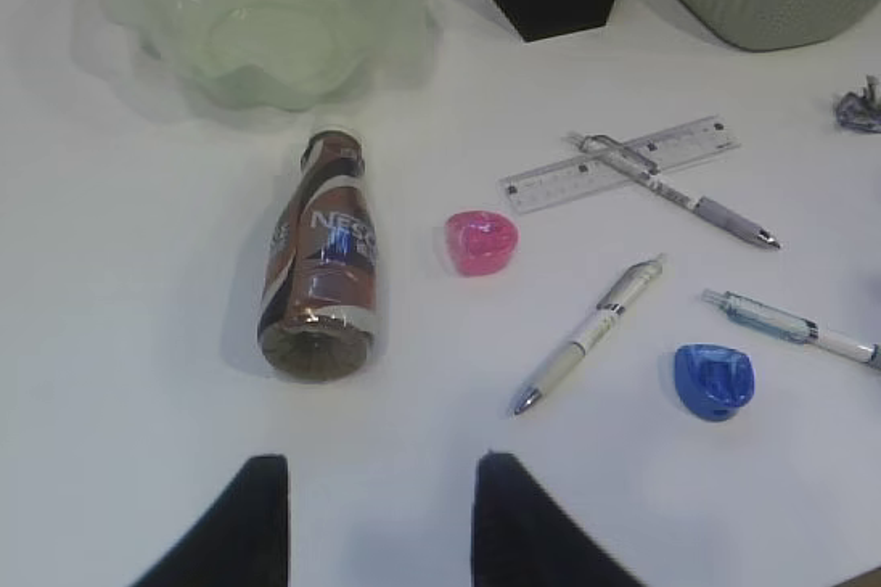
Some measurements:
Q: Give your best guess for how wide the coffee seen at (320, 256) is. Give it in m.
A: Roughly 0.056 m.
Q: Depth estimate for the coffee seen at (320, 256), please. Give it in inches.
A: Roughly 15.3 in.
